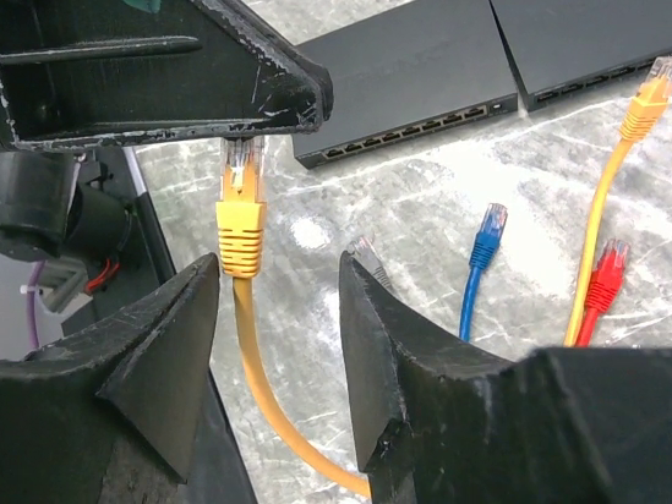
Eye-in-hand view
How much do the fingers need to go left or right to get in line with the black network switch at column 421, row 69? 9.4 cm to the right
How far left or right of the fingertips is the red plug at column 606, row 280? 18.2 cm to the right
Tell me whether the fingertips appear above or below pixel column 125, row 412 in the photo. above
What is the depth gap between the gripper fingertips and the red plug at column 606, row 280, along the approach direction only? 6.1 cm
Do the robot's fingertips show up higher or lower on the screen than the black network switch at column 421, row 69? lower
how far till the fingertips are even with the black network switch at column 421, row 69 21.1 cm
